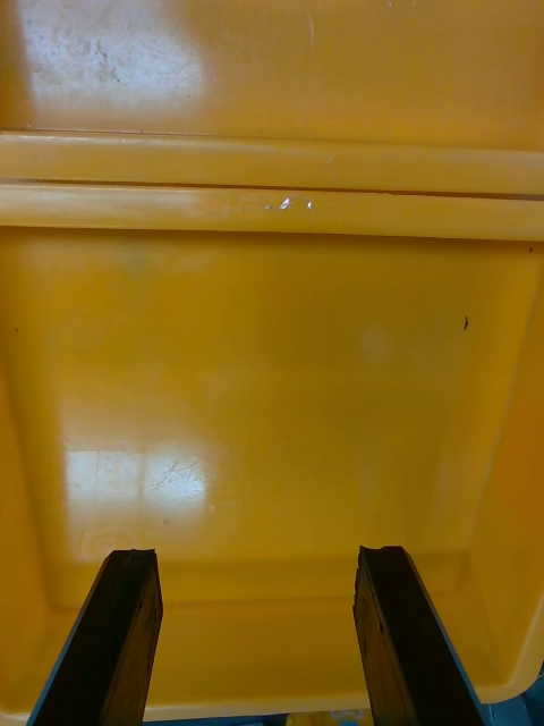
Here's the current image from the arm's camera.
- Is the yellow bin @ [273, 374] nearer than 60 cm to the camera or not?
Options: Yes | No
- Yes
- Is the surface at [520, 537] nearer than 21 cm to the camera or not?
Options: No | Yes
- No
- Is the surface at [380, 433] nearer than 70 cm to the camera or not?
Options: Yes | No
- Yes
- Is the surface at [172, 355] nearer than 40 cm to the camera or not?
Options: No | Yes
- Yes
